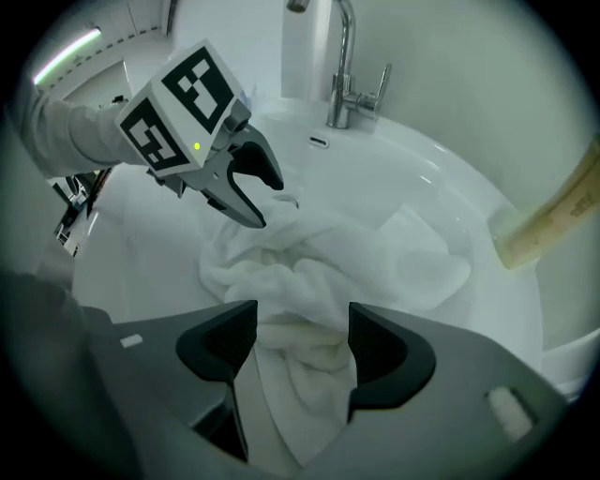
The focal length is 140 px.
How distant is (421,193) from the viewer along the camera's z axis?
0.563 ft

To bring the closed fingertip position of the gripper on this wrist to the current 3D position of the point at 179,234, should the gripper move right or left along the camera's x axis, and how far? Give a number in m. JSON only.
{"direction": "left", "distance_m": 0.231}

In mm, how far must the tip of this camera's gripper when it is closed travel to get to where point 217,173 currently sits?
132

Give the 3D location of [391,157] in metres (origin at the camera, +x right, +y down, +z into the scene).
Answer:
(0.151, -0.127, 0.192)

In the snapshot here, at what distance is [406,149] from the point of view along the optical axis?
0.618 feet

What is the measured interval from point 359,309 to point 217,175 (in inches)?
6.29

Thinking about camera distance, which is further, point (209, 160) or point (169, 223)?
point (169, 223)

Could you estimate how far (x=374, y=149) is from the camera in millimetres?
201

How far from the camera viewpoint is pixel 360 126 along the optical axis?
0.229 m

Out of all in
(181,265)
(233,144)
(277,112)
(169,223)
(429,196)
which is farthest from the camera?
(277,112)

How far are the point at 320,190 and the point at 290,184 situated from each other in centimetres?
7.2

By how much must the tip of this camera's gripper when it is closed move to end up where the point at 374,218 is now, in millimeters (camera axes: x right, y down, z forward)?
(136, -79, 121)

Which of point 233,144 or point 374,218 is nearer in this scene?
point 233,144

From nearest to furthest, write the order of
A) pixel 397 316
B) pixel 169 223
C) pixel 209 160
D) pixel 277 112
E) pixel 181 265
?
pixel 397 316 → pixel 209 160 → pixel 181 265 → pixel 169 223 → pixel 277 112

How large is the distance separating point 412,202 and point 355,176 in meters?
0.102

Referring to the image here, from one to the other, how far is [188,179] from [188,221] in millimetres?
204

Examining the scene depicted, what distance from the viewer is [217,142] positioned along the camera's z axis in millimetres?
105

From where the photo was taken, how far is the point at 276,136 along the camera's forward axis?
0.952 ft

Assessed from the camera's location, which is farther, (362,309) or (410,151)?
(410,151)

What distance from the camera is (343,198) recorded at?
0.826ft

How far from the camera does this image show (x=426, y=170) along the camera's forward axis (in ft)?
0.549

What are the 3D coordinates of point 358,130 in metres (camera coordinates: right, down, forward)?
(0.116, -0.204, 0.230)

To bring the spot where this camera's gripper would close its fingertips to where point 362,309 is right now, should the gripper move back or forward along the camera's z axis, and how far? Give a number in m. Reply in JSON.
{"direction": "back", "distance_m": 0.031}

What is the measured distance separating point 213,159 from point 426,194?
278 millimetres

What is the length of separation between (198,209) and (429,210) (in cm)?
42.4

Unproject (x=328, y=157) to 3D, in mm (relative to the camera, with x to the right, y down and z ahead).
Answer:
(53, -144, 241)

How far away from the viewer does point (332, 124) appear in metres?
0.237
